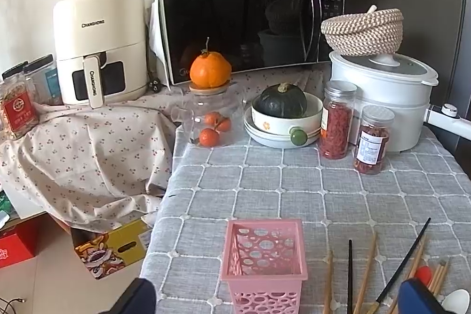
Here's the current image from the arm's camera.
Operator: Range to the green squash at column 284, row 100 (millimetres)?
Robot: Around 548 mm.
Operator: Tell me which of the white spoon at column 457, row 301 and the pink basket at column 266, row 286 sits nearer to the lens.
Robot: The pink basket.
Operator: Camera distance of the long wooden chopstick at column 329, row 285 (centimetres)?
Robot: Around 34.3 cm.
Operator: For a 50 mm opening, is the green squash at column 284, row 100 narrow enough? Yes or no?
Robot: No.
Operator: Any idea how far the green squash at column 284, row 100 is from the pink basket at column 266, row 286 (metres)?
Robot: Around 0.403 m.
